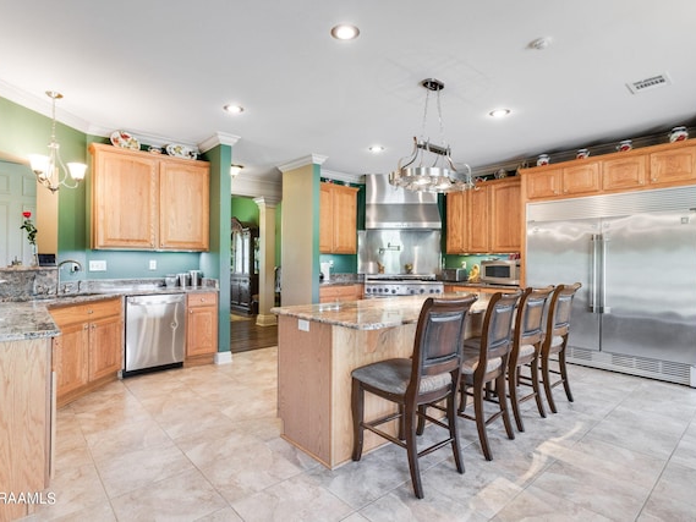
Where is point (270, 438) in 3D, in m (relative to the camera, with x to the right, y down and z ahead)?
(-0.53, 1.22, 2.55)

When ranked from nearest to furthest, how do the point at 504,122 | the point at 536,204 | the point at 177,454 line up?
the point at 177,454
the point at 504,122
the point at 536,204

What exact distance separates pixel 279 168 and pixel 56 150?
113 inches

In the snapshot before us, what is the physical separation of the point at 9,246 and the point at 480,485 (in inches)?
165

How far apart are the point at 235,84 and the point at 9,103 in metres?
2.01

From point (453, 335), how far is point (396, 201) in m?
4.47

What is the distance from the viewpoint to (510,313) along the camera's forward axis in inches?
97.7

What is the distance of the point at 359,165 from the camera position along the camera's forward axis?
230 inches

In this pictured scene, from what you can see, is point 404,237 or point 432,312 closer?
point 432,312

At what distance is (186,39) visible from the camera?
2.45 m

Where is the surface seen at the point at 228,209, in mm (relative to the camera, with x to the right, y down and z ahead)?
(-1448, -619, 4472)

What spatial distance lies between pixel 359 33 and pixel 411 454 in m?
2.51

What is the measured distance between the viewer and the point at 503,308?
239 centimetres

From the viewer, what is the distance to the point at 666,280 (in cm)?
388

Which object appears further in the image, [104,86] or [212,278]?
[212,278]

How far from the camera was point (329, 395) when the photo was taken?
2.17 meters

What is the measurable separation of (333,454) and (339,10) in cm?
258

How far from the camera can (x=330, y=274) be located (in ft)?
21.2

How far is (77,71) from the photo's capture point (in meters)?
2.83

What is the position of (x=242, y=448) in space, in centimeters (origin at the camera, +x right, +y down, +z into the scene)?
(-69, 122, 242)

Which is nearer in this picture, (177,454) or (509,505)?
(509,505)

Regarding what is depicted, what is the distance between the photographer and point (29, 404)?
1.71 meters

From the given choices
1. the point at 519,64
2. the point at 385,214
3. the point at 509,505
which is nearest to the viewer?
the point at 509,505
